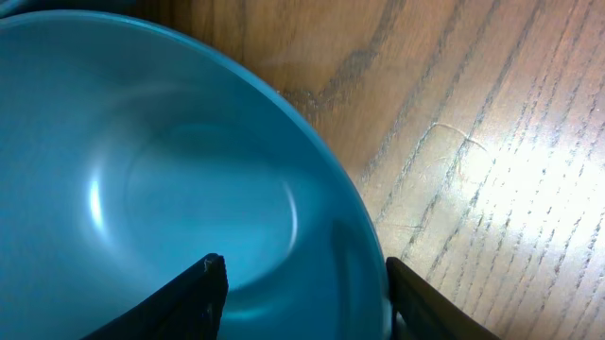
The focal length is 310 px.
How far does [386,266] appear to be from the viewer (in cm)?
9.3

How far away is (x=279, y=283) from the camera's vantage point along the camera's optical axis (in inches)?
6.02

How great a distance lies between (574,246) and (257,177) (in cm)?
14.4

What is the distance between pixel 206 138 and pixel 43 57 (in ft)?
0.208

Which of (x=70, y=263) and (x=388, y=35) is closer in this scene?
(x=388, y=35)

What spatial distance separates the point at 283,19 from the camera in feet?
0.414

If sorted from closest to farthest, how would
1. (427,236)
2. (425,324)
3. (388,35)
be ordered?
(425,324), (388,35), (427,236)

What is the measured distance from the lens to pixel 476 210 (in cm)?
13.6

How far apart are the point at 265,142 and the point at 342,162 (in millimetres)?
36

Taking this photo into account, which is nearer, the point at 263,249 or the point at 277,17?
the point at 277,17

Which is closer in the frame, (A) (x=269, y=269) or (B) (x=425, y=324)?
(B) (x=425, y=324)

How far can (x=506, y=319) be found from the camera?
14.9 centimetres

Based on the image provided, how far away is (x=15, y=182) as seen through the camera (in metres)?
0.133

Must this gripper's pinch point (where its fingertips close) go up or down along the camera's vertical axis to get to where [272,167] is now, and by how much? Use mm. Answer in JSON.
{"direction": "up", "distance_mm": 35}

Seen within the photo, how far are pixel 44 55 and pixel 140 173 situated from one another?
6.4cm

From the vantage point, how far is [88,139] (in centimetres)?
14.1

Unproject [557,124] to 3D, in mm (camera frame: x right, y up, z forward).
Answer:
(103, 18, 122)

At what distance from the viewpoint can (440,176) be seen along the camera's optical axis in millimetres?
134

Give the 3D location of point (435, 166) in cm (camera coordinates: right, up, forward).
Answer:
(5.9, 0.1, 13.4)

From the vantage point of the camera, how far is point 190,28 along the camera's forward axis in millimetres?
132

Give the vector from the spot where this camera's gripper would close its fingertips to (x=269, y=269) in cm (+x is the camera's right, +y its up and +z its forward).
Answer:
(-1.5, -1.6, 6.0)

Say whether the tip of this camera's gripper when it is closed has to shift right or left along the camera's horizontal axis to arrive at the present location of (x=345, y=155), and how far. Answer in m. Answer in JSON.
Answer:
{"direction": "right", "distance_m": 0.021}

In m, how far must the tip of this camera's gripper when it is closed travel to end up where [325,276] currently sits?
0.046

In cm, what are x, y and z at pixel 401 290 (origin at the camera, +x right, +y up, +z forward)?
(2.6, -3.1, 7.9)

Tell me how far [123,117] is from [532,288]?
20.5cm

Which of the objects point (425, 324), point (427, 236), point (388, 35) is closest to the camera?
point (425, 324)
